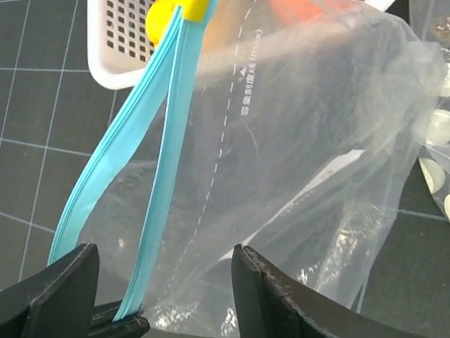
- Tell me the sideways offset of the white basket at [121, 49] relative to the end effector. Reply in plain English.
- The arm's lateral step to align the jaws with the white basket is 48 mm left.
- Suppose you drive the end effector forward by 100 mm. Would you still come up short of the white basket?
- Yes
